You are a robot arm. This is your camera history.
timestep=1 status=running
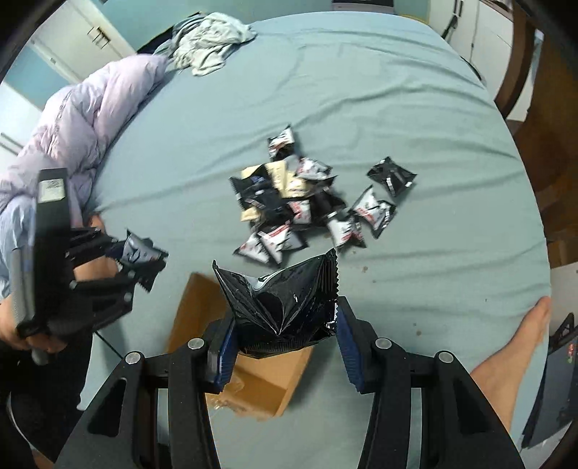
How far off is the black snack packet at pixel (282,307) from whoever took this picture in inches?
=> around 3.9in
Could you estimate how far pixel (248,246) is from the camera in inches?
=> around 12.0in
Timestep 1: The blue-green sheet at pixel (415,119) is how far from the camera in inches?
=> around 12.2in
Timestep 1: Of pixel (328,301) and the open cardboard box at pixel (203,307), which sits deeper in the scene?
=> the open cardboard box at pixel (203,307)
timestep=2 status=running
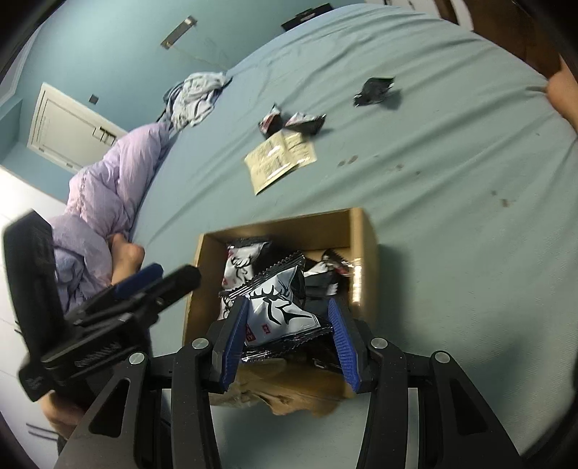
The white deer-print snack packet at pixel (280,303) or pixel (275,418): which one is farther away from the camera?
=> pixel (275,418)
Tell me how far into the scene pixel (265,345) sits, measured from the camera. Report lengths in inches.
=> around 4.5in
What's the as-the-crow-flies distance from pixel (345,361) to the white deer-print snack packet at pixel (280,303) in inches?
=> around 2.1in
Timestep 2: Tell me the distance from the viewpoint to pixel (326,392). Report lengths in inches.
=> around 4.8in
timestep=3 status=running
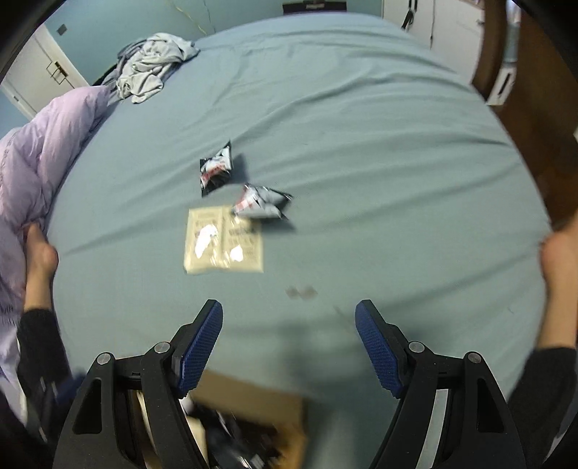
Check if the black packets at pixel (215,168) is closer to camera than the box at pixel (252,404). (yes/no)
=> no
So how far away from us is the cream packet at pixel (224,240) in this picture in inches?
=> around 9.9in
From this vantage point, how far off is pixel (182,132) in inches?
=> around 14.1in
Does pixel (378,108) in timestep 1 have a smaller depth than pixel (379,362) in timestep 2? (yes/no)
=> no
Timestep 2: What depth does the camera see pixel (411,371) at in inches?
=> around 2.4in
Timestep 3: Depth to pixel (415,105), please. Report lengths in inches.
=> around 10.3in
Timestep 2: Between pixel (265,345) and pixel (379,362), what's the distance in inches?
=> around 2.6in
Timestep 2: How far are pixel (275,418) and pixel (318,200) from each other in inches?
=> around 10.0in
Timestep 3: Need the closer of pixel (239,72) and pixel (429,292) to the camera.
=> pixel (429,292)
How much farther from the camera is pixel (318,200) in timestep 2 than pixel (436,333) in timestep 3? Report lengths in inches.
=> 3.5in
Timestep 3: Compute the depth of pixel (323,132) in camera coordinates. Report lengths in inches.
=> around 10.9in
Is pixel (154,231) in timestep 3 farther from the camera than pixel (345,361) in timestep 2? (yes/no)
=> yes
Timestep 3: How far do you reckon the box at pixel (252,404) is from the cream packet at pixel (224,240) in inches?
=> around 7.2in
